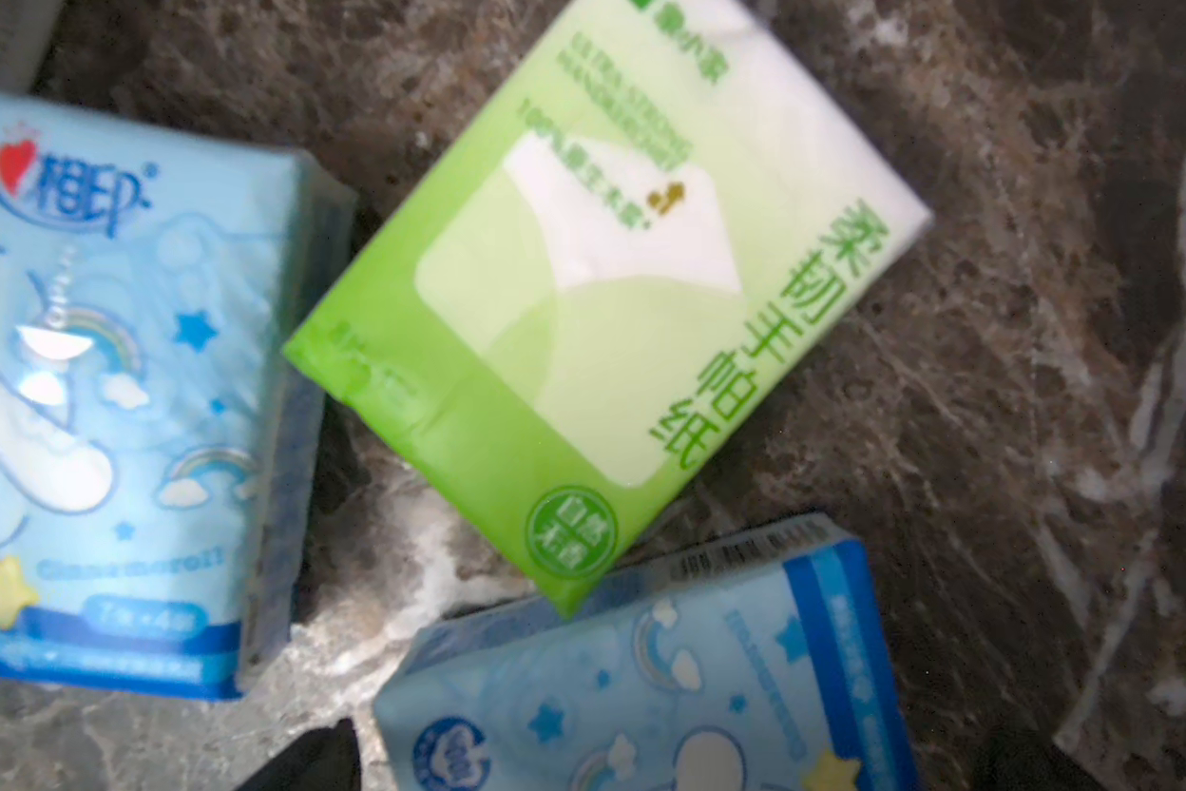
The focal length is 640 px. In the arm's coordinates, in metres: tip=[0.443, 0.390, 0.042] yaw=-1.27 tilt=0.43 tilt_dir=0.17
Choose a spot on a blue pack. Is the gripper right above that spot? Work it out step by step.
Blue pack: pixel (666, 750)
Spot straight below the gripper: (666, 750)
Offset right in the image: about 0.000 m
Offset up in the image: about 0.003 m
Image right, in the arm's axes = (cos(yaw), sin(yaw)) = (cos(-1.27), sin(-1.27)) = (0.296, -0.955)
Image up, in the arm's axes = (-sin(yaw), cos(yaw)) = (0.955, 0.296)
Move = offset right * image right + offset up * image up = 0.000 * (0.296, -0.955) + 0.003 * (0.955, 0.296) = (0.003, 0.001) m
New position = tip + move = (0.443, 0.390) + (0.003, 0.001) = (0.446, 0.391) m
Distance to move = sqrt(0.003^2 + 0.001^2) = 0.003 m
Lined up (within 0.02 m)? 0.003 < 0.02, so yes
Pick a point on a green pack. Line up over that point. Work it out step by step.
Green pack: pixel (609, 265)
Spot straight below the gripper: (666, 750)
Offset right in the image: about -0.008 m
Offset up in the image: about 0.065 m
Image right, in the arm's axes = (cos(yaw), sin(yaw)) = (cos(-1.27), sin(-1.27)) = (0.296, -0.955)
Image up, in the arm's axes = (-sin(yaw), cos(yaw)) = (0.955, 0.296)
Move = offset right * image right + offset up * image up = -0.008 * (0.296, -0.955) + 0.065 * (0.955, 0.296) = (0.060, 0.027) m
New position = tip + move = (0.443, 0.390) + (0.060, 0.027) = (0.503, 0.417) m
Distance to move = sqrt(0.060^2 + 0.027^2) = 0.066 m
Lined up to begin with (within 0.02 m)? 0.066 >= 0.02, so no
